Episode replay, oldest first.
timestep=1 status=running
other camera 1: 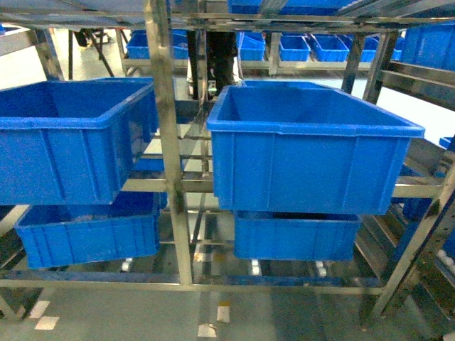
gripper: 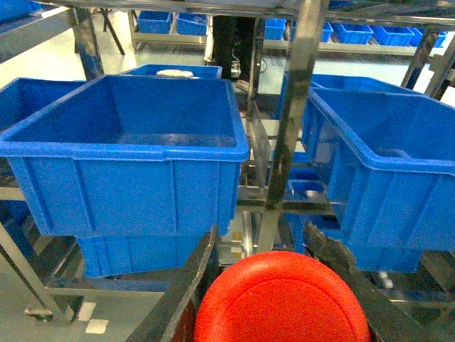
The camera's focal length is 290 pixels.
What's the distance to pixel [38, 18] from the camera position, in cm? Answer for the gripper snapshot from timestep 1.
89.8
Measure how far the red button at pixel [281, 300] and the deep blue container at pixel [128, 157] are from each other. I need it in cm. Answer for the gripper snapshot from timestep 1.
35.4
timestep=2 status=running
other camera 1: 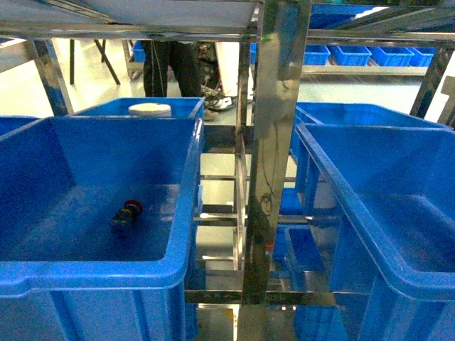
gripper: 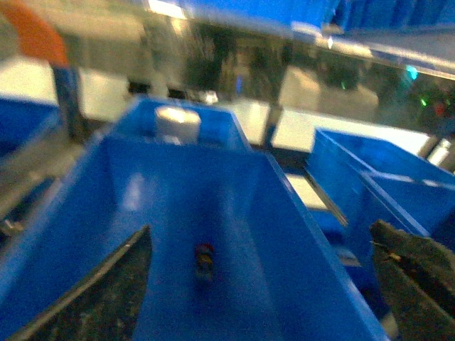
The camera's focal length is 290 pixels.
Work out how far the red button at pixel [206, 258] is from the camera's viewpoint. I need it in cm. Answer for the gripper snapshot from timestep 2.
49.5
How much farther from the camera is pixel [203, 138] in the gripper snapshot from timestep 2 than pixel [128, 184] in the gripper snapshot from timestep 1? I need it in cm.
57.5
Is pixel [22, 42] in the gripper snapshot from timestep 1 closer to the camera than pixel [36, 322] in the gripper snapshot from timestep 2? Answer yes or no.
No.
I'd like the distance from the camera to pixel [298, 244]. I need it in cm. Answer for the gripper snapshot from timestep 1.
95.0
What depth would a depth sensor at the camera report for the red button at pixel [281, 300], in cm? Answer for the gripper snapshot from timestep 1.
6.2
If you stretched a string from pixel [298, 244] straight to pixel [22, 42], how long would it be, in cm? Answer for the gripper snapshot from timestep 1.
101.7
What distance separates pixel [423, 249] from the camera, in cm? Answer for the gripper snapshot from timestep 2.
8.0
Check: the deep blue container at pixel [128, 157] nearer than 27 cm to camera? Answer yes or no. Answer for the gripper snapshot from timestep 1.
No.
